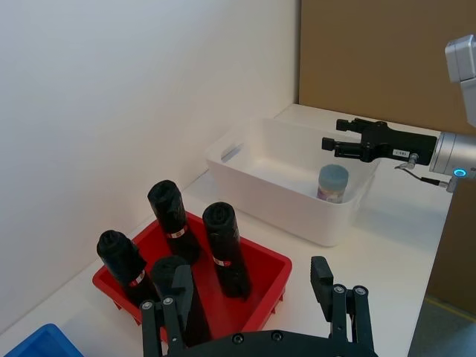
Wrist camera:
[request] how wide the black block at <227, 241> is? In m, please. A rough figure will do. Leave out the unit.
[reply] 0.04
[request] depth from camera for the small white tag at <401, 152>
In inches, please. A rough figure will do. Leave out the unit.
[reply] 16
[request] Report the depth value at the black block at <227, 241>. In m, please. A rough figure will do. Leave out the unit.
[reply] 0.37
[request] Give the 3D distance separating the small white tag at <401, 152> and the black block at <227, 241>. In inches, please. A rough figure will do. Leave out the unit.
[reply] 11
